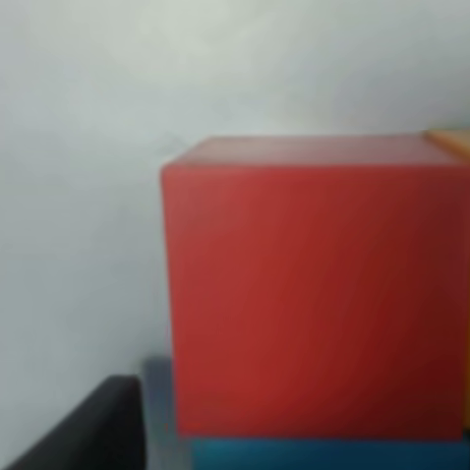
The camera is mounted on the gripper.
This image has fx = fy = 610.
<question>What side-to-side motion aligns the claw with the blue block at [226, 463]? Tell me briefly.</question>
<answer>That's 1.1 centimetres to the left.</answer>
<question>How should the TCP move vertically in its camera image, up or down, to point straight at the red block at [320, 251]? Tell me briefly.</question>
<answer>Up from the camera's view.</answer>
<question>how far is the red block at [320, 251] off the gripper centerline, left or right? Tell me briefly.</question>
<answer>I'd say 0.3 centimetres to the right.</answer>
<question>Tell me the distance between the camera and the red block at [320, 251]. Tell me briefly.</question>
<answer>8.6 centimetres.</answer>
